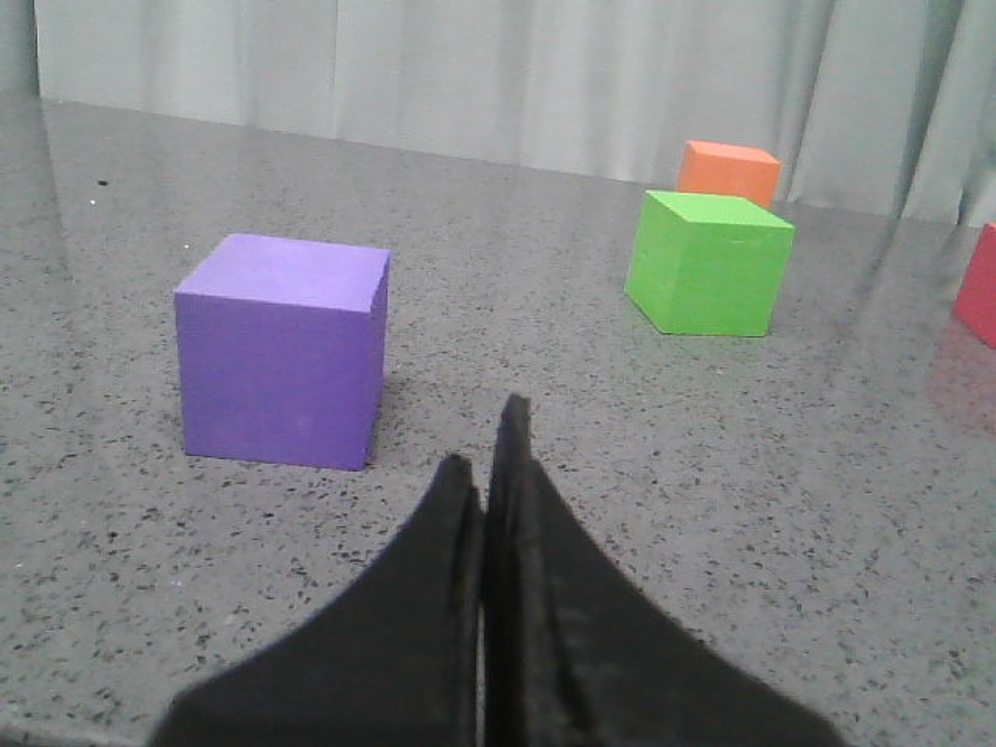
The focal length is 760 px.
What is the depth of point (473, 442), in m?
0.286
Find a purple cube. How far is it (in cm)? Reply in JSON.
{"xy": [282, 318], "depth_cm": 23.7}
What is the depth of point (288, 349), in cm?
24.1
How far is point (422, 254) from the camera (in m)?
0.472
